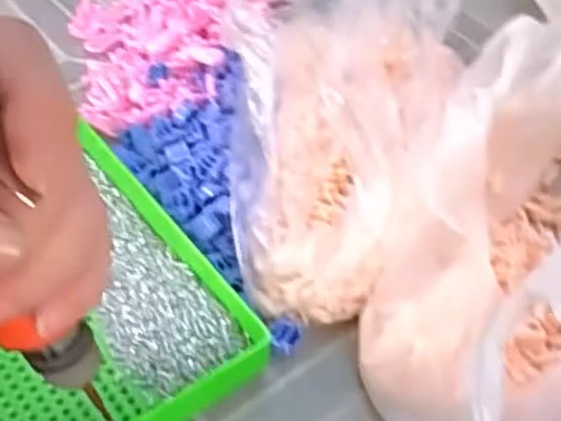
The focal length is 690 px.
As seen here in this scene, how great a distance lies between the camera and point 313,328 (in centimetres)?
37.4

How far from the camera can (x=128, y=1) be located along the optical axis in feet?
1.897

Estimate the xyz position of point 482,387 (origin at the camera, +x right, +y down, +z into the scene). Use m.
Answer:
(0.078, 0.069, 0.258)

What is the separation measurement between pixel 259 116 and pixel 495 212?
0.150 metres

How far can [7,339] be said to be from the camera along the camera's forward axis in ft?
0.719

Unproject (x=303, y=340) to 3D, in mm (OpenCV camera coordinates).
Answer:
(12, 71, 370)

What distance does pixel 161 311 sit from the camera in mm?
367

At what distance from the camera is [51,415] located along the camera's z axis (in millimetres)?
334

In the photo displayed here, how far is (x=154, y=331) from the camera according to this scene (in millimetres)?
359

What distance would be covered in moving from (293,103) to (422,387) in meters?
0.211

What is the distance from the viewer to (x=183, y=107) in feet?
1.520

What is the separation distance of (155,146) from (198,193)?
0.175 ft

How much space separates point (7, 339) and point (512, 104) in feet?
1.029

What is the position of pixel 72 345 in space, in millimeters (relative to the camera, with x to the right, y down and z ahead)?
(-72, 48, 241)

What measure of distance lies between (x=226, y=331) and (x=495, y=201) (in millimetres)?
179

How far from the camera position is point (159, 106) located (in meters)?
0.474

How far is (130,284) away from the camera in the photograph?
380mm
